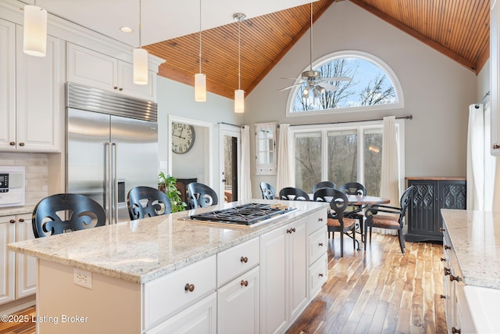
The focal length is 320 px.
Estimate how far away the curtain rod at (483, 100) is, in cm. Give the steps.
Edges: (489, 91), (474, 107)
Actual size ≈ 31.4 cm
Size in pixels = sqrt((489 - 474)^2 + (107 - 91)^2) = 22 px
Distance from the camera = focal length * actual size / size in pixels = 320 * 31.4 / 22 = 456.7 cm
